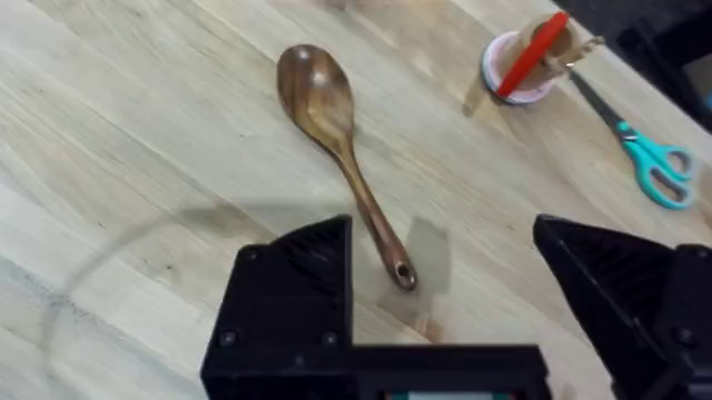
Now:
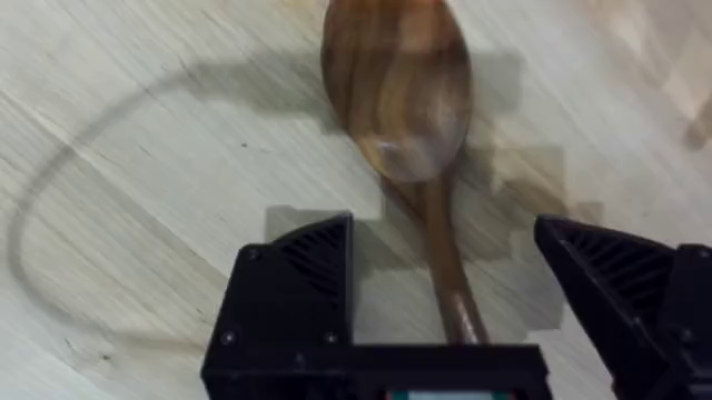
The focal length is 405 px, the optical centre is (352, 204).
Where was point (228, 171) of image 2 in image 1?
[233, 150]
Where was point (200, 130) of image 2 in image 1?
[216, 130]
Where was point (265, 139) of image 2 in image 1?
[251, 131]
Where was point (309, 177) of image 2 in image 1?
[277, 148]
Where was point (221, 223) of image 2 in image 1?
[232, 178]
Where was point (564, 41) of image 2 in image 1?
[393, 71]
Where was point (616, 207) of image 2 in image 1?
[439, 147]
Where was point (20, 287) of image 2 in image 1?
[116, 229]
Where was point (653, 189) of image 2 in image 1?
[455, 136]
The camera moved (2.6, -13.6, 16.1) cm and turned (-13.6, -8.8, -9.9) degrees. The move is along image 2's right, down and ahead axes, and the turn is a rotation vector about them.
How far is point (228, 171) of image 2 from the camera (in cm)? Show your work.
Match in image 1: (233, 150)
Lens distortion: small
Without the rotation = (233, 150) rotated by (13.6, 8.8, 9.9) degrees = (312, 35)
Shift in y = 35 - 171 = -136 px
Pixels from centre = 35 - 204 = -169 px
Depth = (focal length · move down - pixels from centre · move ahead) / shift = (405 · (-13.6) - (-169) · 16.1) / (-136) = (-5508 - (-2720.9)) / (-136) = -2787.1 / (-136) = 20.5 cm
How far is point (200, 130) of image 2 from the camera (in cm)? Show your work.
Match in image 1: (216, 130)
Lens distortion: small
Without the rotation = (216, 130) rotated by (13.6, 8.8, 9.9) degrees = (298, 11)
Shift in y = 11 - 130 = -119 px
Pixels from centre = 11 - 204 = -193 px
Depth = (focal length · move down - pixels from centre · move ahead) / shift = (405 · (-13.6) - (-193) · 16.1) / (-119) = (-5508 - (-3107.3)) / (-119) = -2400.7 / (-119) = 20.2 cm
